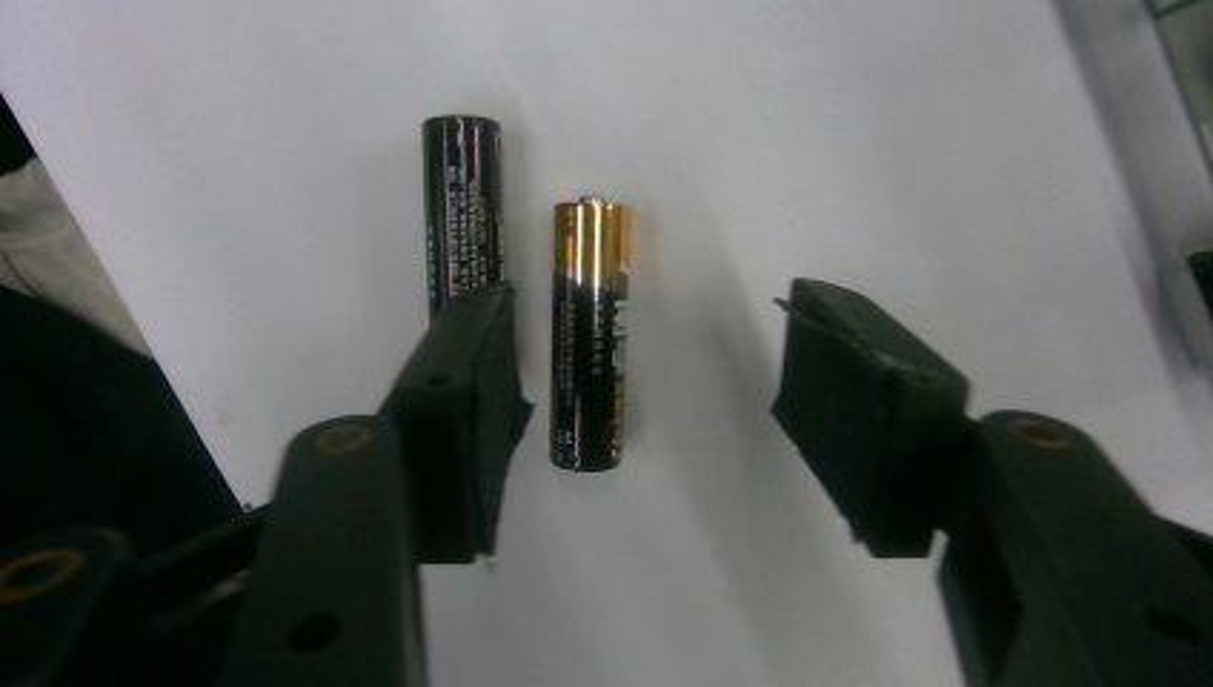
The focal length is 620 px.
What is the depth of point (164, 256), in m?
0.124
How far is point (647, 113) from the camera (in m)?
0.118
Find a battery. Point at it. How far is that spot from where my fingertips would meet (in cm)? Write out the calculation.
Where the fingertips would meet: pixel (654, 379), depth ≈ 11.2 cm
Battery: pixel (590, 221), depth ≈ 10.9 cm
Ahead = object depth - fingertip depth = 10.9 - 11.2 = -0.3 cm
Right of the fingertips ≈ -1.1 cm
Down from the fingertips ≈ -2.8 cm
Straight-line distance = sqrt(ahead^2 + right^2 + down^2) = sqrt((-0.3)^2 + (-1.1)^2 + (-2.8)^2) = 3.0 cm
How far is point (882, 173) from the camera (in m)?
0.118
